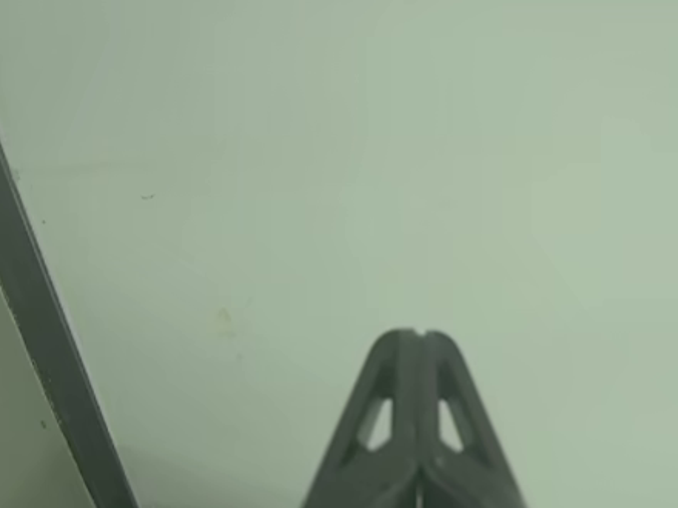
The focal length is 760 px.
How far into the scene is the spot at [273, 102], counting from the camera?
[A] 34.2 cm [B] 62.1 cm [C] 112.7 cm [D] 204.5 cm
[B] 62.1 cm
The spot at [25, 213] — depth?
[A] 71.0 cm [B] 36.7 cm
[A] 71.0 cm
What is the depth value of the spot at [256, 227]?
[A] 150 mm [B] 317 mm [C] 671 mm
[C] 671 mm
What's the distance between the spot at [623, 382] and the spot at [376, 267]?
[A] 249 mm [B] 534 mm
[A] 249 mm
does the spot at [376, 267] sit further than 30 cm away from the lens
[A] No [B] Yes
[B] Yes
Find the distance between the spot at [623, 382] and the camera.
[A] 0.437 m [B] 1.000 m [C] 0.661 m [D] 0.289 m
[C] 0.661 m
